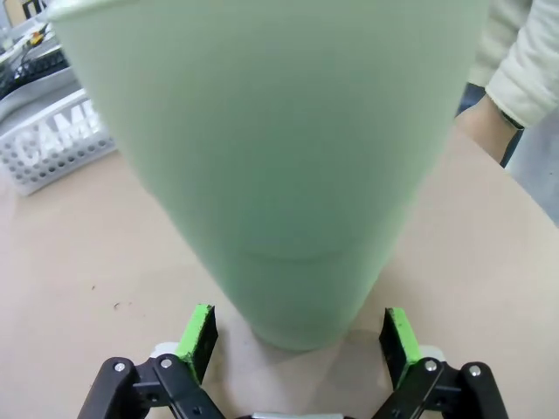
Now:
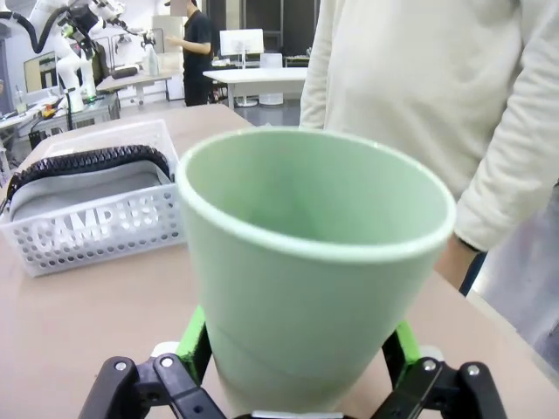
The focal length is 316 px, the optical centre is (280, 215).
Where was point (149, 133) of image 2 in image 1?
hidden
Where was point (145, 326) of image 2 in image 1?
[144, 220]
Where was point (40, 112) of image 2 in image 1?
[29, 41]
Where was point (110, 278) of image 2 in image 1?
[105, 176]
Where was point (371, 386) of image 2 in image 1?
[412, 271]
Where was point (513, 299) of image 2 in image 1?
[533, 191]
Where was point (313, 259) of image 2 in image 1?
moved
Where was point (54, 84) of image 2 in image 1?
[39, 11]
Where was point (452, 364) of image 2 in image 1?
[499, 248]
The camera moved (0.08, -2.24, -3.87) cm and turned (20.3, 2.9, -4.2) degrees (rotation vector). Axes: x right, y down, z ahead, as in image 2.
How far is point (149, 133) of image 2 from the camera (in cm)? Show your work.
In image 1: hidden, so can't triangulate
Estimated depth ~ 50.8 cm
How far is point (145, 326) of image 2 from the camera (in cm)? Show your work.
In image 1: (144, 220)
Lens distortion: too large to triangulate
Estimated depth ~ 23.4 cm
